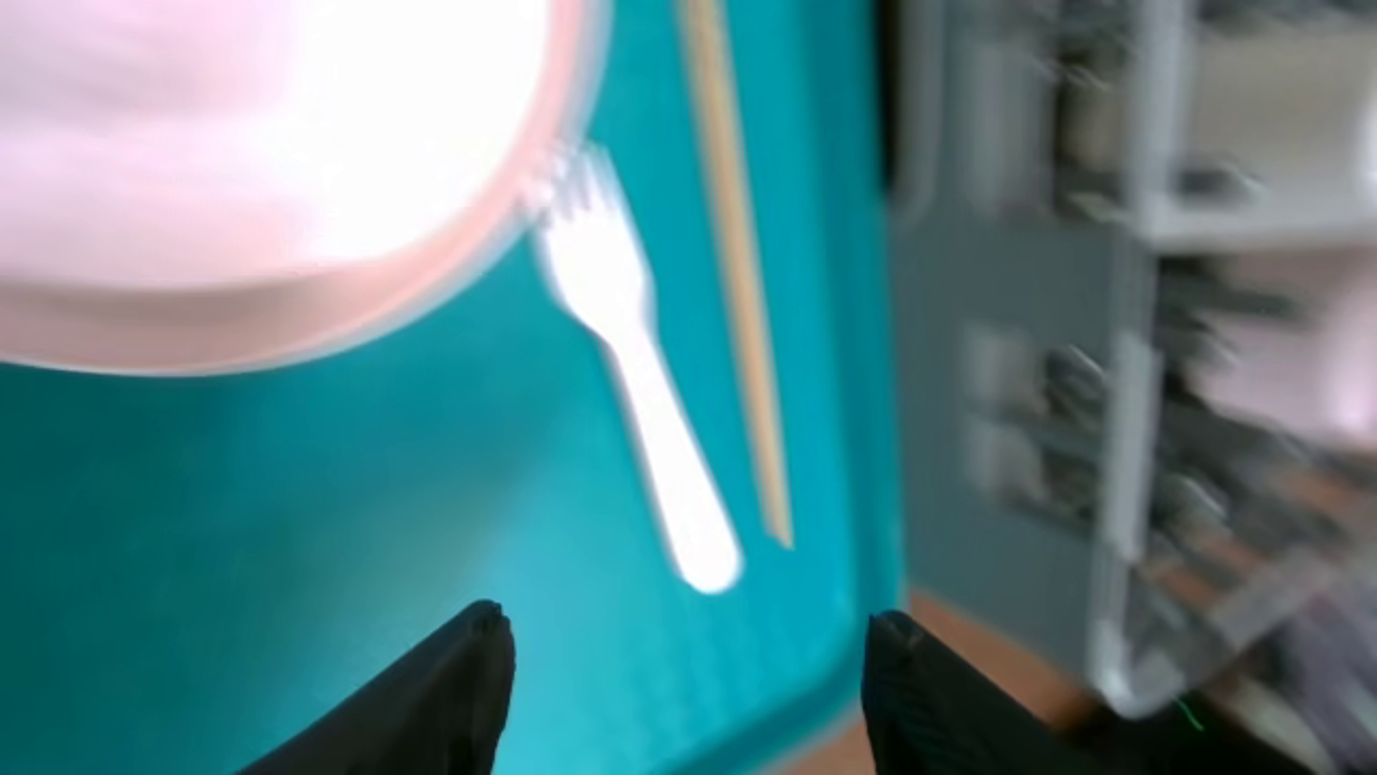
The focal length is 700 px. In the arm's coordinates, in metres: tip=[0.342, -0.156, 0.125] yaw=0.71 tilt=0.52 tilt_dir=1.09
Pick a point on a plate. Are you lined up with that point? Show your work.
Plate: at (261, 173)
Where the gripper would land: (480, 398)
Gap right in the picture: about -0.048 m
Gap up in the picture: about 0.062 m
Picture right, in the arm's axes = (cos(yaw), sin(yaw)) = (cos(0.71), sin(0.71)) = (0.758, 0.652)
Picture up, in the arm's axes = (-sin(yaw), cos(yaw)) = (-0.652, 0.758)
Move = gap right * picture right + gap up * picture up = -0.048 * (0.758, 0.652) + 0.062 * (-0.652, 0.758) = (-0.077, 0.016) m
Target = tip + move = (0.342, -0.156) + (-0.077, 0.016) = (0.265, -0.140) m
Distance to move = sqrt((-0.077)^2 + 0.016^2) = 0.079 m
Lined up (within 0.02 m)? 0.079 >= 0.02, so no
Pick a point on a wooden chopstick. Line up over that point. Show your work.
Wooden chopstick: at (736, 283)
Where the gripper would land: (480, 398)
Gap right in the picture: about 0.084 m
Gap up in the picture: about 0.029 m
Picture right, in the arm's axes = (cos(yaw), sin(yaw)) = (cos(0.71), sin(0.71)) = (0.758, 0.652)
Picture up, in the arm's axes = (-sin(yaw), cos(yaw)) = (-0.652, 0.758)
Move = gap right * picture right + gap up * picture up = 0.084 * (0.758, 0.652) + 0.029 * (-0.652, 0.758) = (0.045, 0.077) m
Target = tip + move = (0.342, -0.156) + (0.045, 0.077) = (0.387, -0.079) m
Distance to move = sqrt(0.045^2 + 0.077^2) = 0.089 m
Already lined up (within 0.02 m)? 0.089 >= 0.02, so no
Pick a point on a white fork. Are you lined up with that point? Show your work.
White fork: at (635, 367)
Where the gripper would land: (480, 398)
Gap right in the picture: about 0.046 m
Gap up in the picture: about 0.006 m
Picture right, in the arm's axes = (cos(yaw), sin(yaw)) = (cos(0.71), sin(0.71)) = (0.758, 0.652)
Picture up, in the arm's axes = (-sin(yaw), cos(yaw)) = (-0.652, 0.758)
Move = gap right * picture right + gap up * picture up = 0.046 * (0.758, 0.652) + 0.006 * (-0.652, 0.758) = (0.031, 0.035) m
Target = tip + move = (0.342, -0.156) + (0.031, 0.035) = (0.373, -0.121) m
Distance to move = sqrt(0.031^2 + 0.035^2) = 0.047 m
Lined up (within 0.02 m)? 0.047 >= 0.02, so no
